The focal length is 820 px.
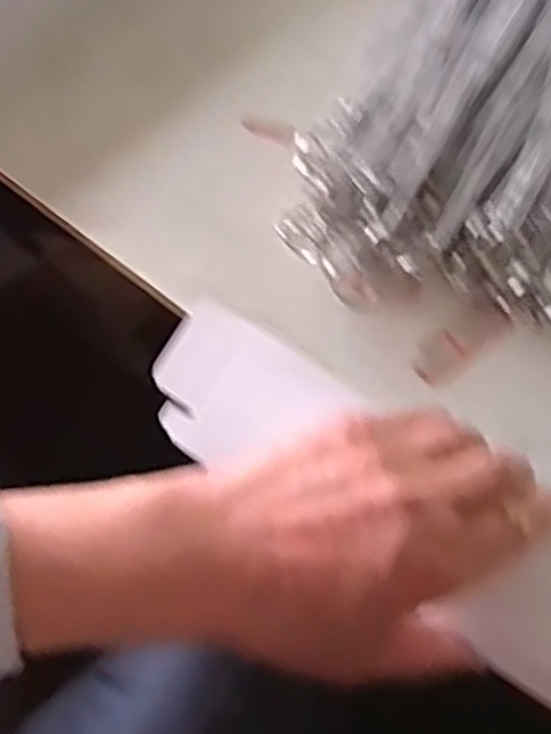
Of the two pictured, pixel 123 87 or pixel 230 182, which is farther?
pixel 123 87

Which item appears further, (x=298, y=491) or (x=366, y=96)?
(x=366, y=96)

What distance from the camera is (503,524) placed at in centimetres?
32.3

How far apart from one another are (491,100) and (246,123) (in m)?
0.155

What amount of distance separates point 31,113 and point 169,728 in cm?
39.0

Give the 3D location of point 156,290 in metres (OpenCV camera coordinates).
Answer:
(-0.071, -0.046, 0.494)

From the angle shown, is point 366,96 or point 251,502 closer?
point 251,502

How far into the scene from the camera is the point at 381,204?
438 mm

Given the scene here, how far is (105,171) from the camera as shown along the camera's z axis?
0.533 metres

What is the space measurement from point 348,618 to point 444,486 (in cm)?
5.9

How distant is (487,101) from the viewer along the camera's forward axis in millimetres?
450

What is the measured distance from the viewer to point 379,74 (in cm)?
48.5

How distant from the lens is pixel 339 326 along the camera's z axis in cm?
45.8

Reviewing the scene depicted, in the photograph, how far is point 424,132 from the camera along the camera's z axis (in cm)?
45.1

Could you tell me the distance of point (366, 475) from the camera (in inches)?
12.51

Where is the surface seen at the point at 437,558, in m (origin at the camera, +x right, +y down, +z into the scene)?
(0.059, 0.068, 0.311)

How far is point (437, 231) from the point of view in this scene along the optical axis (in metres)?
0.433

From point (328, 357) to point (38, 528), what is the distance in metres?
0.195

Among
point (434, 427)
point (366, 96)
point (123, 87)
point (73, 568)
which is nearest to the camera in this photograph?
point (73, 568)

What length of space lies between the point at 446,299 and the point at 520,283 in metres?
0.046

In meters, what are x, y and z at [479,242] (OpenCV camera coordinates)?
(0.107, -0.065, 0.428)

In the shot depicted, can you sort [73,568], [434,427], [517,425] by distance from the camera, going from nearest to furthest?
[73,568] → [434,427] → [517,425]

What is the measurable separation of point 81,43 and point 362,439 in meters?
0.379
